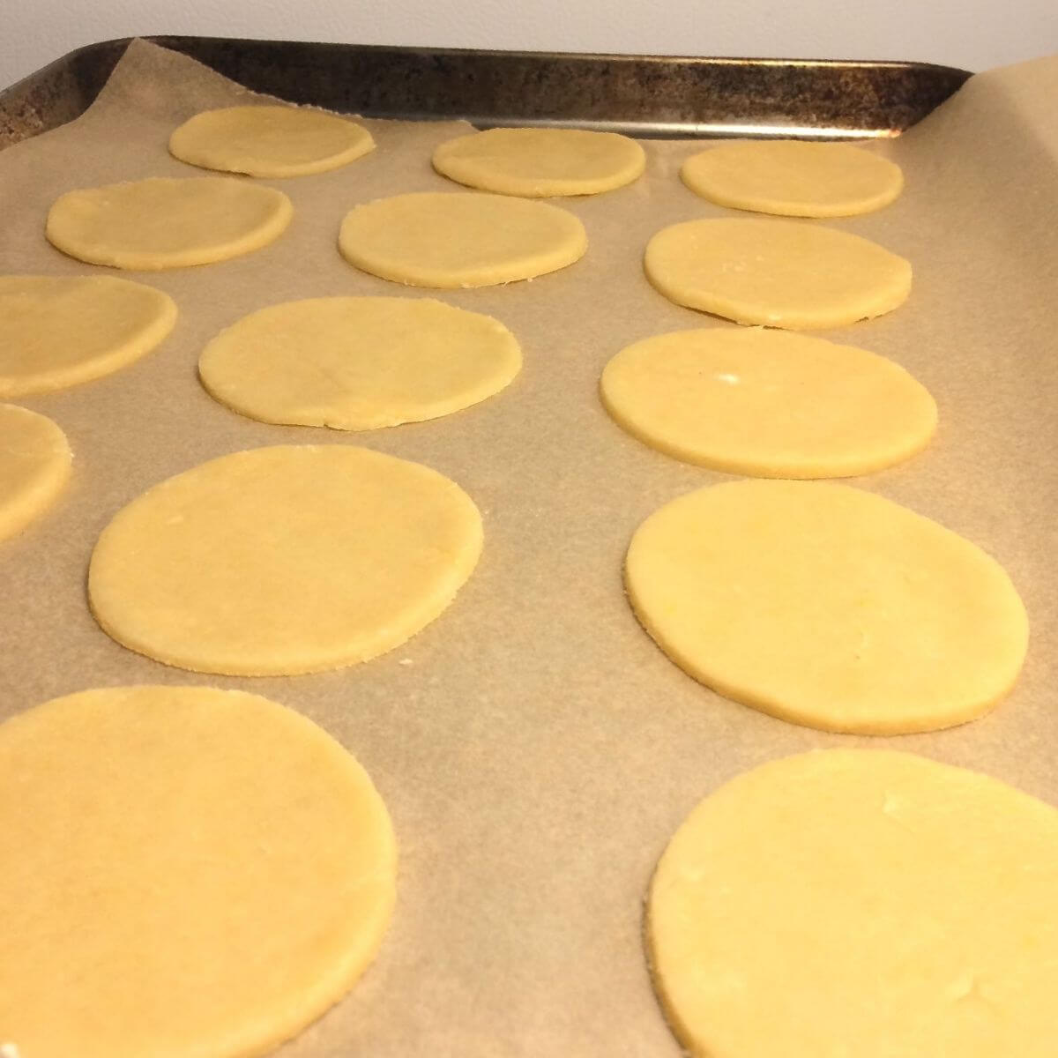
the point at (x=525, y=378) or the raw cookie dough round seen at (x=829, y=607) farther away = point at (x=525, y=378)
